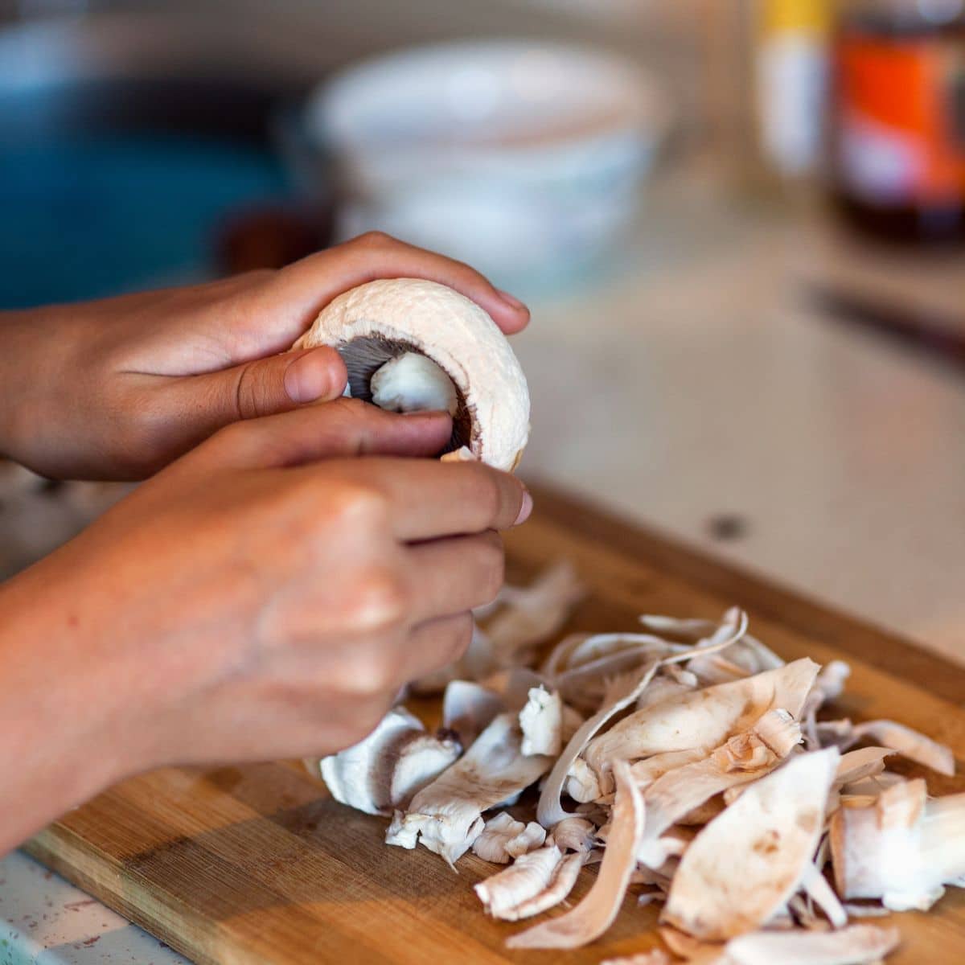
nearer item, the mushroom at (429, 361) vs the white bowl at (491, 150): the mushroom
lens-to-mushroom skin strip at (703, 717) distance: 19.8 in
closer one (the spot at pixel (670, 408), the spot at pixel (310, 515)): the spot at pixel (310, 515)
